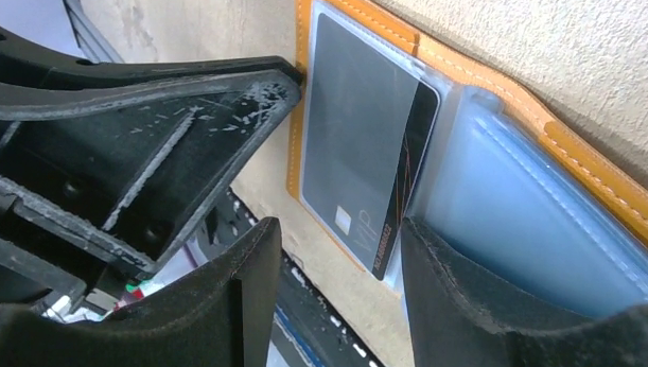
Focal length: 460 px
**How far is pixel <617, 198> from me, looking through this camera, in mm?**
88

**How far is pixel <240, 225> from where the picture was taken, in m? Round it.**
0.33

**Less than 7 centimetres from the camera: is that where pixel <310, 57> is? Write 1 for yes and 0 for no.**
0

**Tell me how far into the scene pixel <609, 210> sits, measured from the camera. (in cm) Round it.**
9

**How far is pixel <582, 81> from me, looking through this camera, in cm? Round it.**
9

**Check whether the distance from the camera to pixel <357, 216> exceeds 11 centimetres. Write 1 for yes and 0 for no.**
1

